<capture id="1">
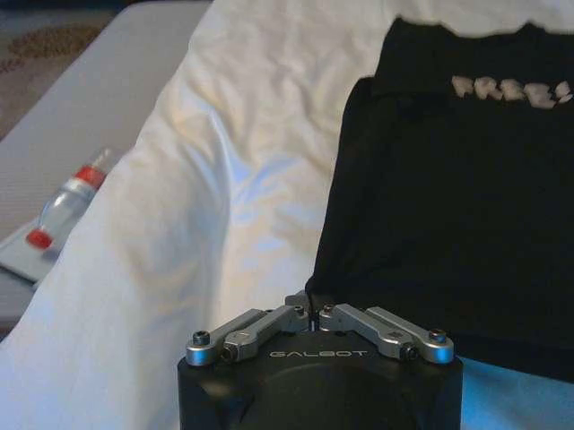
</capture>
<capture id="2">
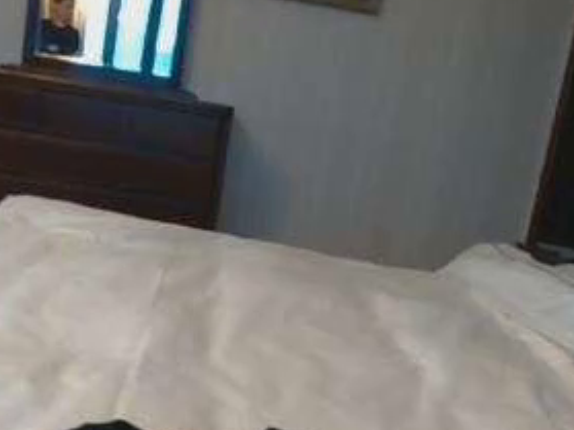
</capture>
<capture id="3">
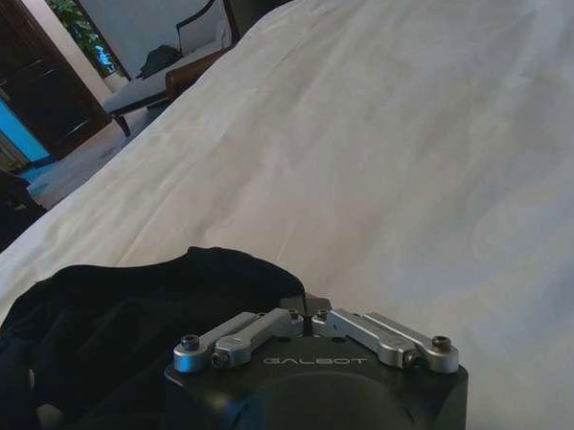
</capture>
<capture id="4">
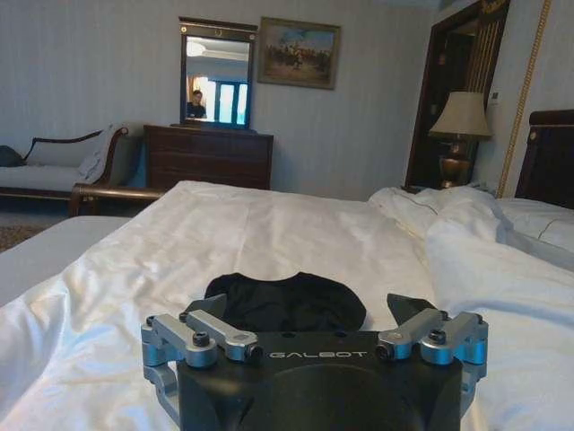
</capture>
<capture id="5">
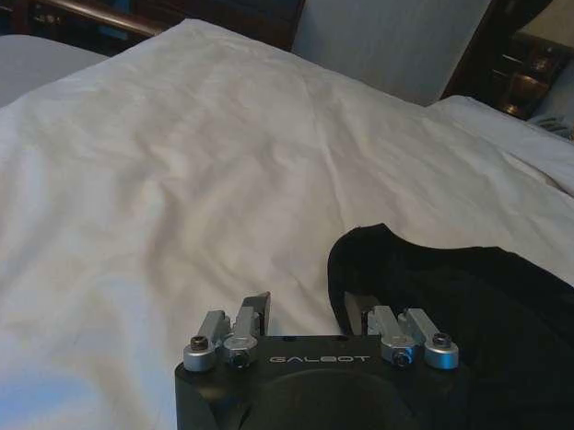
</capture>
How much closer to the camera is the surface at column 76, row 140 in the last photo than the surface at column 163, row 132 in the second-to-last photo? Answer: 276 cm
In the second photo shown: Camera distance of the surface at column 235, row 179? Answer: 378 cm
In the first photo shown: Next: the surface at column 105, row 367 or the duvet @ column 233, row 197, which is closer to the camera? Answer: the surface at column 105, row 367
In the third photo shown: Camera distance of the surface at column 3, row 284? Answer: 46 cm
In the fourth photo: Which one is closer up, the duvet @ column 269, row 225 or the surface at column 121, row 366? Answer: the surface at column 121, row 366
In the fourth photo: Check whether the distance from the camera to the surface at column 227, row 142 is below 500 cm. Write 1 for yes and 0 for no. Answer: 1
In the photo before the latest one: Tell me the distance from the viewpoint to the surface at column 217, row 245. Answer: 97 cm
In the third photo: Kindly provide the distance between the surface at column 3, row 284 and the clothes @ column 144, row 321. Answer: 34 cm
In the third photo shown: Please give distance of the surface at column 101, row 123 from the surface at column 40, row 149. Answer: 76 cm
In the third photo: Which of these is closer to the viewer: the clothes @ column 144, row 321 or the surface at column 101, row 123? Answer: the clothes @ column 144, row 321
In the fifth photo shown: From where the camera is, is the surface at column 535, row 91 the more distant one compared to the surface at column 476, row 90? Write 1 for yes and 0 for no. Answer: 0
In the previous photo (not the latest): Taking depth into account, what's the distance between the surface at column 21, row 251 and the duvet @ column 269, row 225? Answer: 89 cm
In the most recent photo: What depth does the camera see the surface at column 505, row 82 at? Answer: 293 cm
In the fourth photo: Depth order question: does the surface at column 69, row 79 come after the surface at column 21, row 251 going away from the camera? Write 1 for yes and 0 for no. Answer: 1
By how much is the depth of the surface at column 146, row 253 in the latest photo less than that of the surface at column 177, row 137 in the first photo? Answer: 19 cm
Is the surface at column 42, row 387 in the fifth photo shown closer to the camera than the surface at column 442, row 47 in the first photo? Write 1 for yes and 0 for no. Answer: 1
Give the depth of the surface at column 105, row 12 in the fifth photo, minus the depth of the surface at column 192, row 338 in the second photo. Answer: 21 cm
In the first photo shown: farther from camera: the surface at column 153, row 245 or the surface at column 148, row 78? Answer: the surface at column 148, row 78
